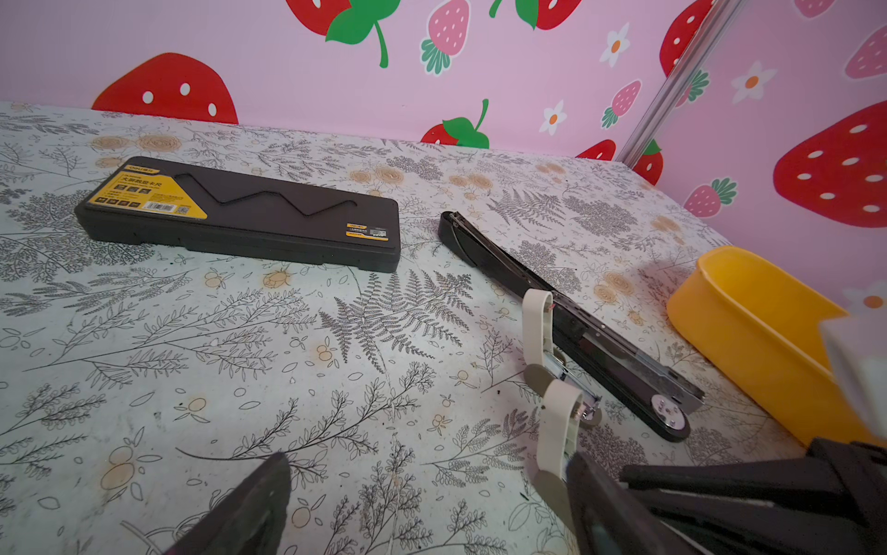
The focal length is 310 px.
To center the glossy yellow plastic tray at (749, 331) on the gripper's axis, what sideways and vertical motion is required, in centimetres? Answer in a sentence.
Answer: Aligning the claw with the glossy yellow plastic tray at (749, 331) in the gripper's frame takes 30.0 centimetres to the right and 7.3 centimetres down.
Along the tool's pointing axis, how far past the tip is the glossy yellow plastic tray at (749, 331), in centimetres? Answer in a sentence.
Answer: The forward offset of the glossy yellow plastic tray at (749, 331) from the gripper's fingertips along the gripper's pointing direction is 17.7 centimetres.
